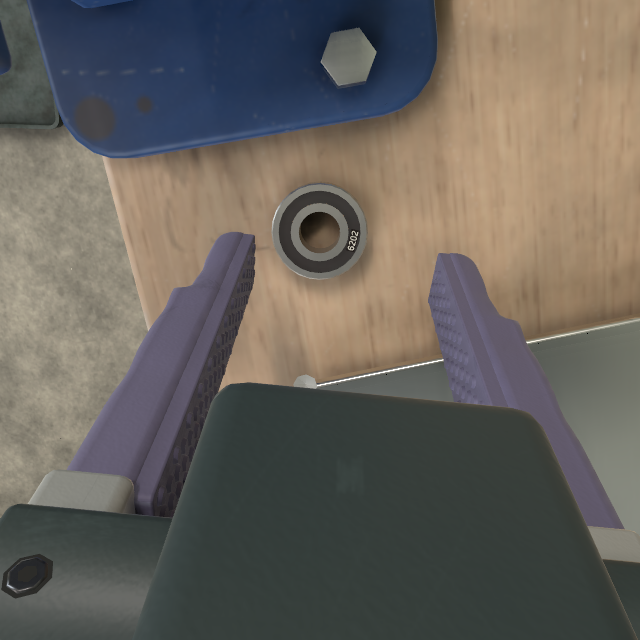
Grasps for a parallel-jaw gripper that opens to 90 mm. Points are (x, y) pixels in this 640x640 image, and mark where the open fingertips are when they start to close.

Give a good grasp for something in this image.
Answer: [[287, 52], [409, 68]]

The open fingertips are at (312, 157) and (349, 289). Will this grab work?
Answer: Yes

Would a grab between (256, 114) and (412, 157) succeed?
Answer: No

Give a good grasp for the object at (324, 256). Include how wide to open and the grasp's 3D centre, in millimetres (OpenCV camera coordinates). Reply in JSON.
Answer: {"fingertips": [[243, 216], [395, 241]], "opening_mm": 58, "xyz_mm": [0, -34, 204]}

